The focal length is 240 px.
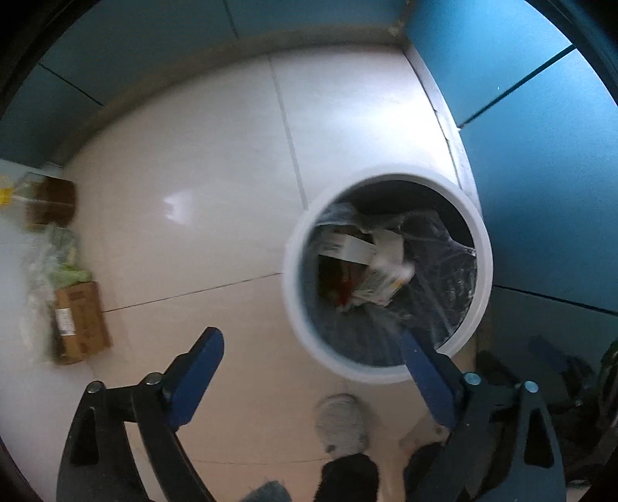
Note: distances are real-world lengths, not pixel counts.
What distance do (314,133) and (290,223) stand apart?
0.211 m

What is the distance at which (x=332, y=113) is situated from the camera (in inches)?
18.18

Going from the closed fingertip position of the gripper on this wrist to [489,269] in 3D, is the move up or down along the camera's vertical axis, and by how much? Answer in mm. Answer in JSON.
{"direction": "up", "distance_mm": 25}

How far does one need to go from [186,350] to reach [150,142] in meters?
0.547

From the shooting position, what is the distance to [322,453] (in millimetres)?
508

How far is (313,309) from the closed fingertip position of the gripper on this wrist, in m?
0.159

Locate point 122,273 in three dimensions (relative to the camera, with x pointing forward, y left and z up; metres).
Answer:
(0.475, 0.491, -0.032)

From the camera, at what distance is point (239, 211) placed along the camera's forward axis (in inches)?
18.60

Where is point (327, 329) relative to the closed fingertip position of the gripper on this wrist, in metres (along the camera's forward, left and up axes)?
(0.163, -0.023, -0.053)

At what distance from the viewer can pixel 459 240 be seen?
25.0 cm

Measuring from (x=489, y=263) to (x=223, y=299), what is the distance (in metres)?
0.484

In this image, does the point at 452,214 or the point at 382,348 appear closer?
the point at 452,214

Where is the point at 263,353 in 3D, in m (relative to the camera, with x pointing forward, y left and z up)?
(0.491, 0.103, -0.207)

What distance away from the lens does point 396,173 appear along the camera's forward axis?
0.740 feet

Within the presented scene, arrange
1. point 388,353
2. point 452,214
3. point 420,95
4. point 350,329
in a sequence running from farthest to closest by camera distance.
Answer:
point 420,95, point 350,329, point 388,353, point 452,214

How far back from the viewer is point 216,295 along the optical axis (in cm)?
48.1

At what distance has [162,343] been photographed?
19.13 inches

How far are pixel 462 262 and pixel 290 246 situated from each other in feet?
0.702

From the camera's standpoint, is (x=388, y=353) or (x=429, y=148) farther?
(x=429, y=148)

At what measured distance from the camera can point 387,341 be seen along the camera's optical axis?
295 millimetres

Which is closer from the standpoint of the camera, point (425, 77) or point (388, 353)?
point (388, 353)

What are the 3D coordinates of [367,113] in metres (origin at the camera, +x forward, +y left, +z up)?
(0.462, -0.136, 0.347)

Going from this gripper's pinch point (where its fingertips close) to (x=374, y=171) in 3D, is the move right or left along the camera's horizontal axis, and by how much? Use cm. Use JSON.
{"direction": "right", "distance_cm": 6.9}

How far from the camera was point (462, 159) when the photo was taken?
37.8 cm

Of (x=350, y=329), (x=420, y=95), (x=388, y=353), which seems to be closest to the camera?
(x=388, y=353)

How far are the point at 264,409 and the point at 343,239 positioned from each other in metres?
0.471

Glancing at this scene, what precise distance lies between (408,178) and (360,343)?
21.7 cm
